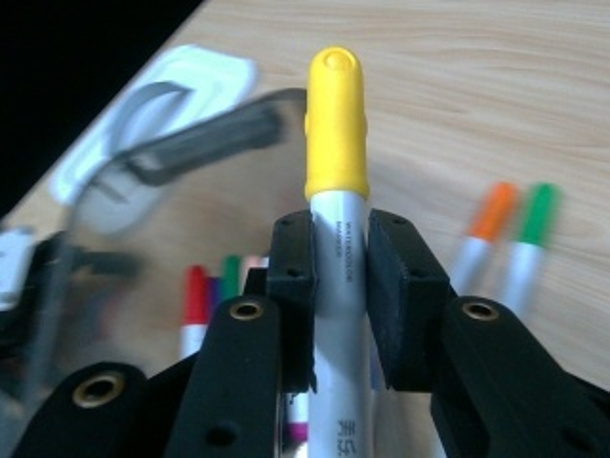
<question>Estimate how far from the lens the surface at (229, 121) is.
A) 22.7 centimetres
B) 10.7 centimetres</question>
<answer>A</answer>
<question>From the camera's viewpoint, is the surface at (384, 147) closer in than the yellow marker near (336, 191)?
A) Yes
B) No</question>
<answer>B</answer>
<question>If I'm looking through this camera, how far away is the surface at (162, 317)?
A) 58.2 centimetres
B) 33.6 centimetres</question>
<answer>B</answer>
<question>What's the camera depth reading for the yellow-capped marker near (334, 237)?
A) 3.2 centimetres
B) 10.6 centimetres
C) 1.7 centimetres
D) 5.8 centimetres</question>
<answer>B</answer>
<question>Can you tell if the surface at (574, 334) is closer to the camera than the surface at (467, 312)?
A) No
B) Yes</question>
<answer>A</answer>
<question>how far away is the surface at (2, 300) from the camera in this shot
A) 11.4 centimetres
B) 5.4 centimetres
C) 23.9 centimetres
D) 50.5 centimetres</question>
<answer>C</answer>
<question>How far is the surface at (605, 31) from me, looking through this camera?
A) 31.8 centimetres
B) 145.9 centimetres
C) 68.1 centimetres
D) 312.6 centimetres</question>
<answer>A</answer>
